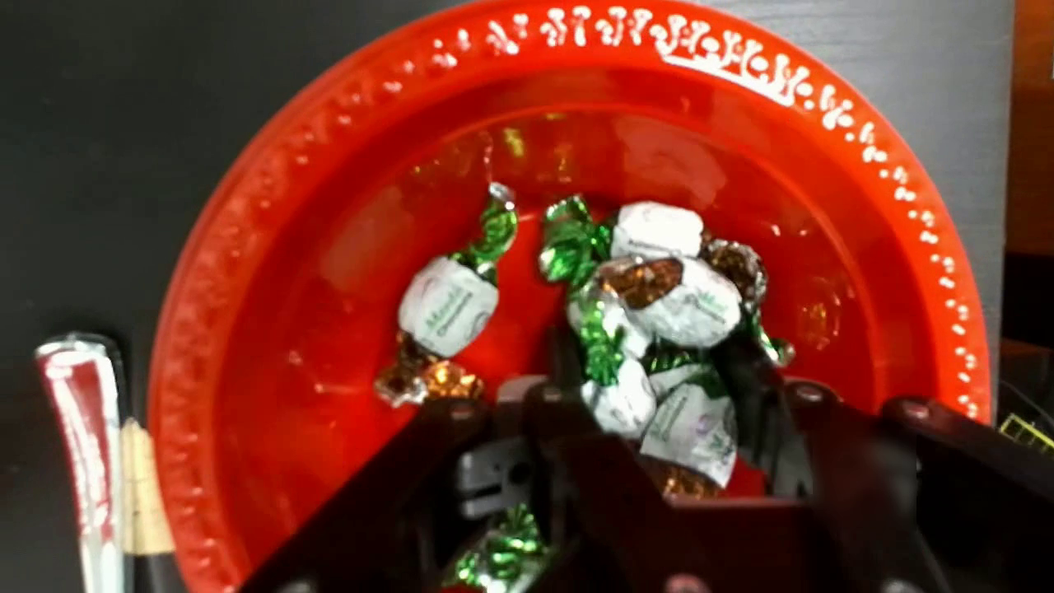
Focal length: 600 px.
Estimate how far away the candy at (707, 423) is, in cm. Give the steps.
Actual size ≈ 2.0 cm
Edge pixels: (662, 404), (735, 435)
Apparent size = √((735 − 662)² + (435 − 404)²) = 79 px
Distance from the camera = focal length × actual size ÷ apparent size = 600 × 2.0 ÷ 79 = 15.2 cm
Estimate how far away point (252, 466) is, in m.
0.13
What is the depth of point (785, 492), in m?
0.11
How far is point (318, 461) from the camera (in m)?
0.14
